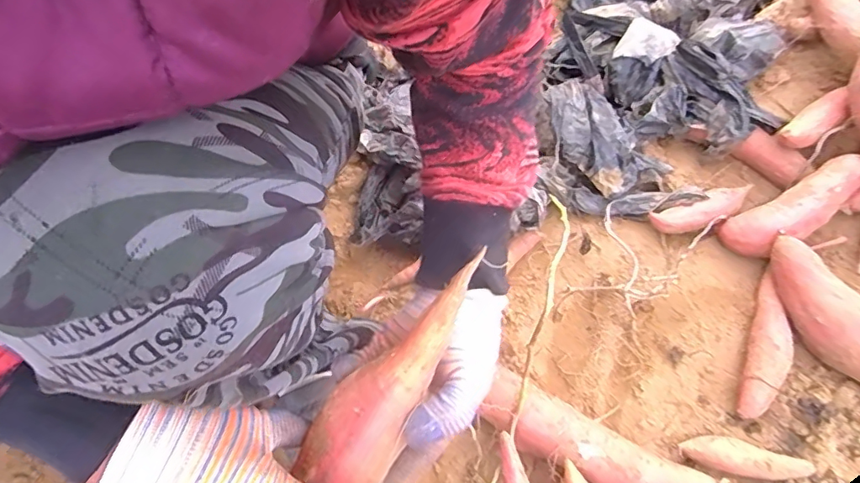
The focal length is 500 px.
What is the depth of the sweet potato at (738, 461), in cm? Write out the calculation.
Endpoints: (681, 442), (811, 476)
True span ≈ 12.9 cm
Apparent span = √((811 − 681)² + (476 − 442)²) = 134 px
Depth = focal length × true span / apparent span = 500 × 12.9 / 134 = 48.1 cm
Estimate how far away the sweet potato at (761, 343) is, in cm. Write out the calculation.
Endpoints: (767, 268), (742, 418)
True span ≈ 16.1 cm
Apparent span = √((767 − 742)² + (418 − 268)²) = 152 px
Depth = focal length × true span / apparent span = 500 × 16.1 / 152 = 53.0 cm
